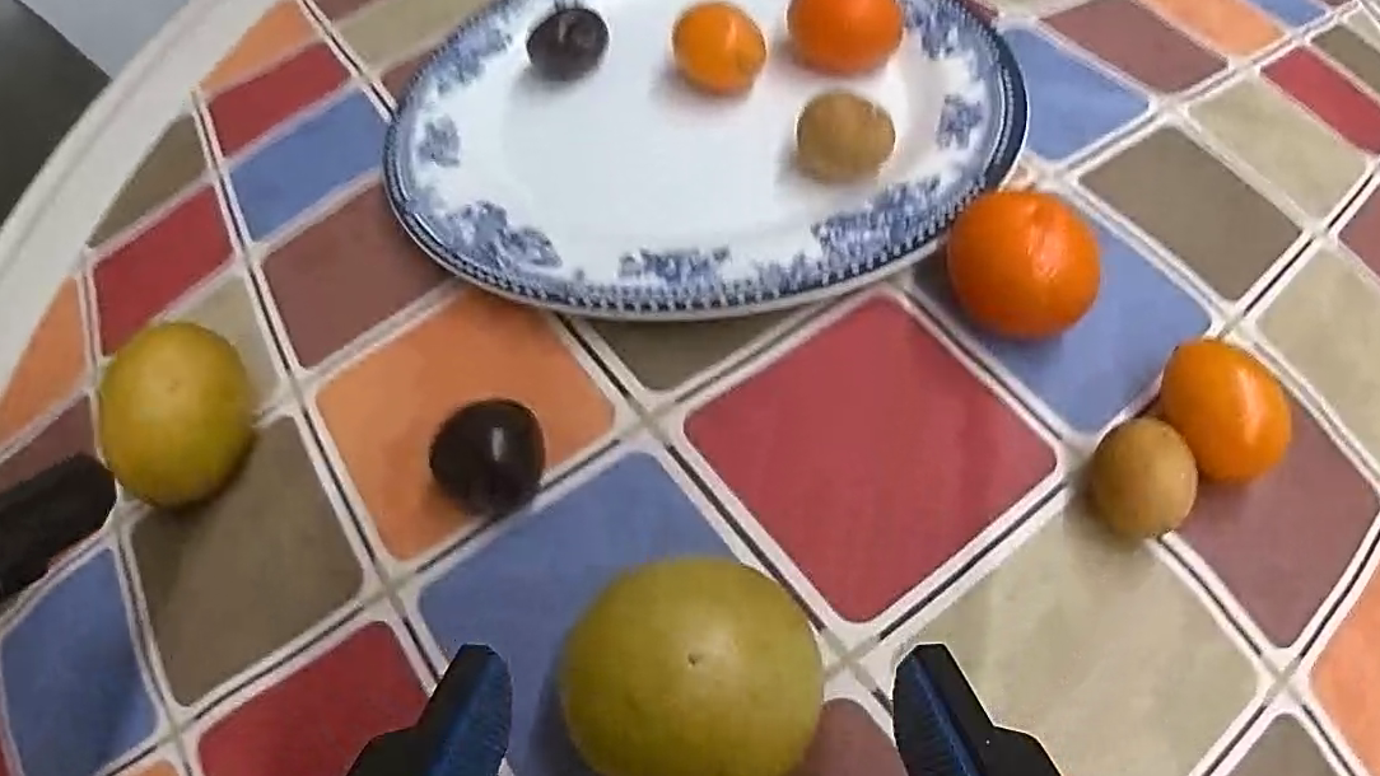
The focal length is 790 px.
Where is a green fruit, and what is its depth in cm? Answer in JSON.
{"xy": [693, 677], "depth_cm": 12.1}
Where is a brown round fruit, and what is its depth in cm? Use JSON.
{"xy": [1146, 476], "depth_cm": 15.1}
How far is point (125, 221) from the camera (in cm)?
26.9
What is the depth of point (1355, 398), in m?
0.175
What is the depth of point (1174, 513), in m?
0.150
